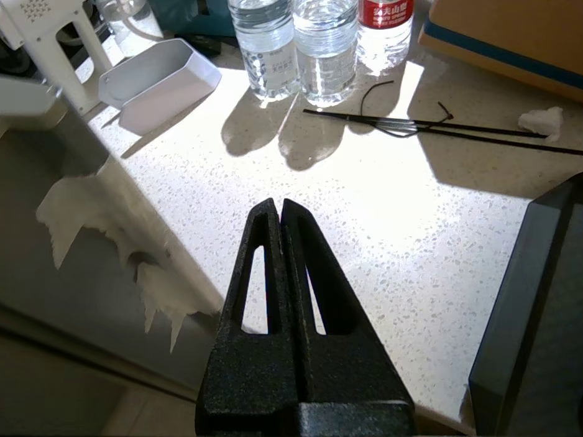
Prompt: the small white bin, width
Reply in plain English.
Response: Side to side, the width of the small white bin is about 13.4 cm.

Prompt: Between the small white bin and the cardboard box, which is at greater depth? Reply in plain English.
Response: Of the small white bin and the cardboard box, the more distant from the viewpoint is the small white bin.

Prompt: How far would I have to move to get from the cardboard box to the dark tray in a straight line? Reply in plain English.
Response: Taking depth into account, the cardboard box and the dark tray are 24.9 cm apart.

